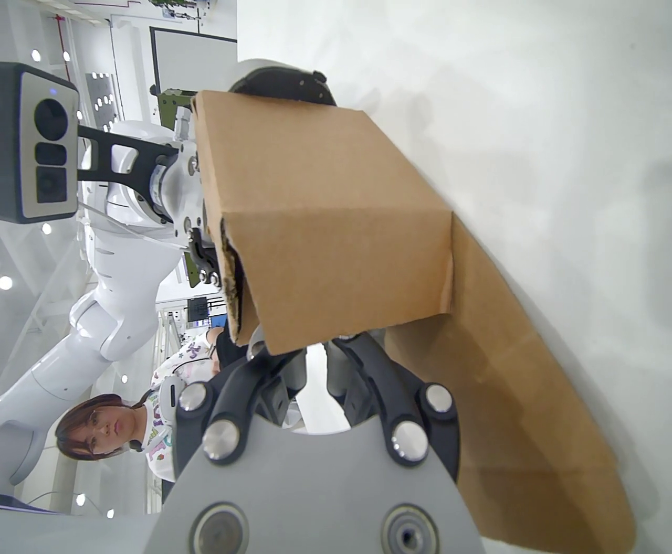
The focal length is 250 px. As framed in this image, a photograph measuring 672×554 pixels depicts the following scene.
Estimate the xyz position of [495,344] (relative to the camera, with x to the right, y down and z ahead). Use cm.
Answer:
(5.6, 2.8, 8.2)

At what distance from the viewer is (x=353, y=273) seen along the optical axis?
81 mm

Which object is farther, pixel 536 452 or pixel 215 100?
pixel 215 100

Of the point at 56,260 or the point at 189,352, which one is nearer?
the point at 189,352

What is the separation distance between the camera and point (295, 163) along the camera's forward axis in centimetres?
8.7

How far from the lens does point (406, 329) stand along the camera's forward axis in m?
0.124

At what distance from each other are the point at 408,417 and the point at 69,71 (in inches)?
272.45

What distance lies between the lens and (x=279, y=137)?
9.5 centimetres

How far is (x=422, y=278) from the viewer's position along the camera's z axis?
3.62 inches

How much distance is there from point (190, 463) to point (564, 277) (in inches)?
3.98

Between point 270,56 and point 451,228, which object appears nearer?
point 451,228

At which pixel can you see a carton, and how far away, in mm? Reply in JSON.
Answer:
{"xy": [326, 220], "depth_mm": 76}

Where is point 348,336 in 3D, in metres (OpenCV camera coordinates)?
(0.006, 0.026, 0.087)

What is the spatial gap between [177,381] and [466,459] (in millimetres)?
989

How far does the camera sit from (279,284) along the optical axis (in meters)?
0.073

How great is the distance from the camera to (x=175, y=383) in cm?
82.0

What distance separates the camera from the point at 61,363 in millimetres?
346

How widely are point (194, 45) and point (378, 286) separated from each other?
1.520 metres
